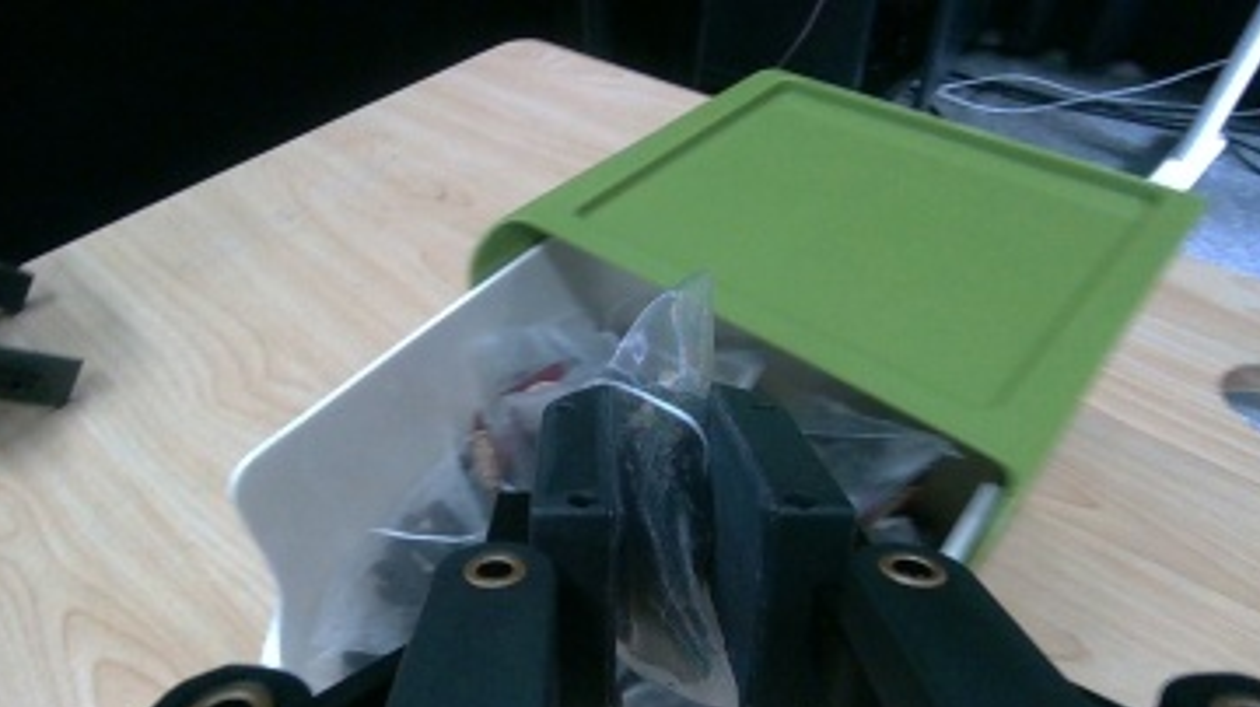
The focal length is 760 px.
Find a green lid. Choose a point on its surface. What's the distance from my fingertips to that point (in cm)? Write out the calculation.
Where the fingertips would meet: at (643, 463), depth ~ 11.2 cm
Green lid: at (915, 250), depth ~ 19.3 cm
Forward = object depth - fingertip depth = 19.3 - 11.2 = 8.1 cm
Right of the fingertips ~ 7.5 cm
Down from the fingertips ~ -4.9 cm
Straight-line distance = sqrt(forward**2 + right**2 + down**2) = sqrt(8.1**2 + 7.5**2 + (-4.9)**2) = 12.1 cm
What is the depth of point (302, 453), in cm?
18.5
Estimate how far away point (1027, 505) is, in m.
0.287
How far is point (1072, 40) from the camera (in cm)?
177.5
